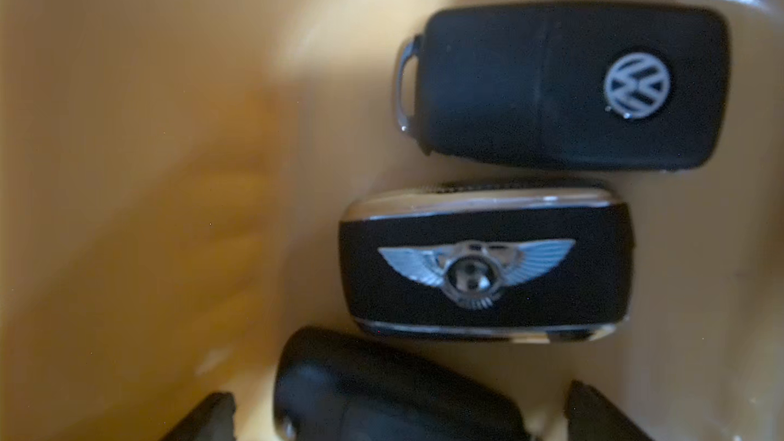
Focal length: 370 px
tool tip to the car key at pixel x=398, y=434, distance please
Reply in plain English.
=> The distance separating the car key at pixel x=398, y=434 from the fingertips is 0.6 cm.
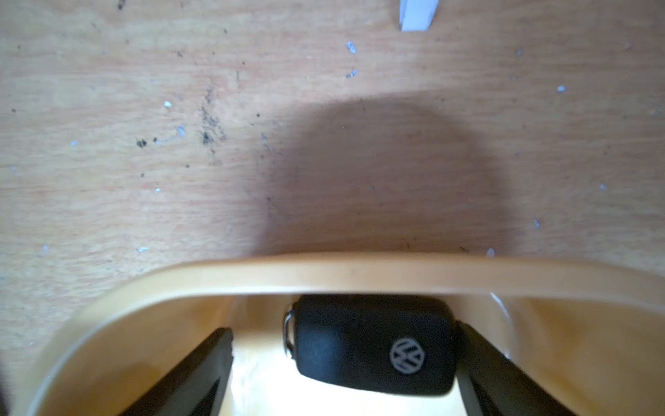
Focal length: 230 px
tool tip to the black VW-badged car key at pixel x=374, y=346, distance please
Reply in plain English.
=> The distance separating the black VW-badged car key at pixel x=374, y=346 from the fingertips is 1.8 cm.
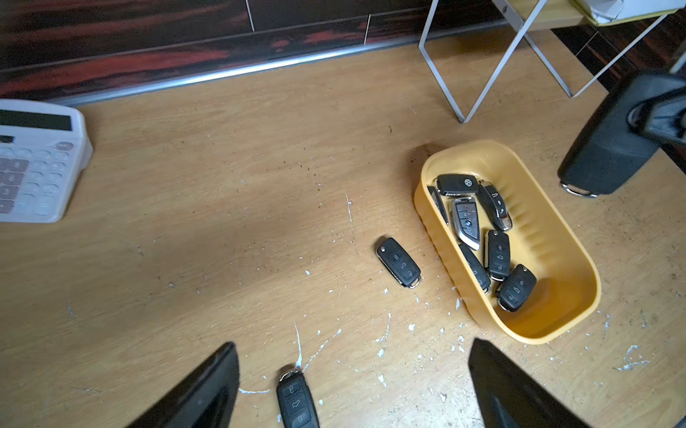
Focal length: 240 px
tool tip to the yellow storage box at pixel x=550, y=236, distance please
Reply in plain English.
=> The distance separating the yellow storage box at pixel x=550, y=236 from the fingertips is 36.7 cm.
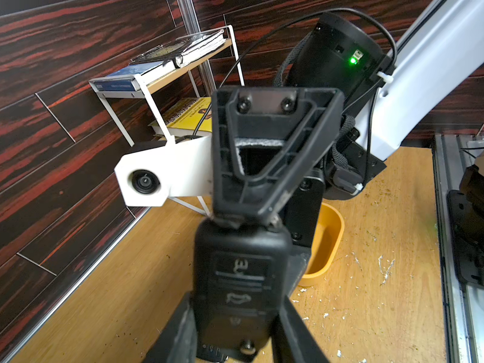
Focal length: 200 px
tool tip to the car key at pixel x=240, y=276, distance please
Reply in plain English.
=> The distance separating the car key at pixel x=240, y=276 from the fingertips is 3.0 cm.
